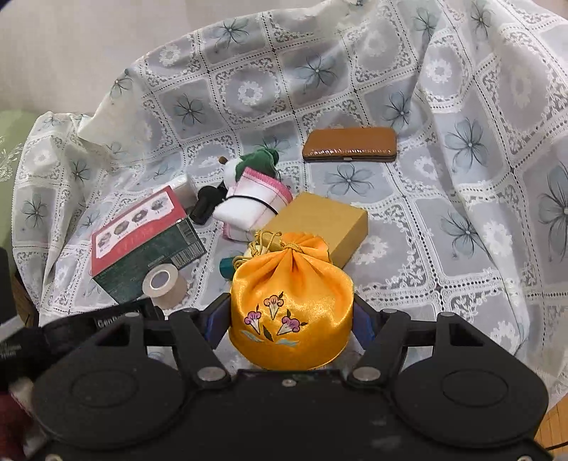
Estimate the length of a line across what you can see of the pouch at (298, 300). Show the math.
True size ≈ 5.7 cm
Endpoints: (230, 297), (352, 304)
Size in pixels = √((352 - 230)² + (304 - 297)²) = 122 px
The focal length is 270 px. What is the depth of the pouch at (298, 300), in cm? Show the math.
Depth = focal length × true size / size in pixels = 270 × 5.7 / 122 = 12.6 cm
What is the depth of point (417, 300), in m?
0.212
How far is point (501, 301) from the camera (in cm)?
18.6
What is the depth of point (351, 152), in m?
0.382
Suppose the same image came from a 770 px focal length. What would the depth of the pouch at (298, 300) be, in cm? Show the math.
Depth = focal length × true size / size in pixels = 770 × 5.7 / 122 = 36.0 cm
